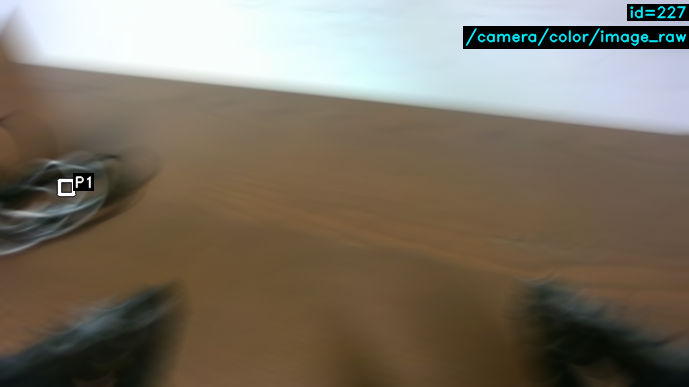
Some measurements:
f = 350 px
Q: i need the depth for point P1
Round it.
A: 40 centimeters
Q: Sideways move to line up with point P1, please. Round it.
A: left: 32 centimeters
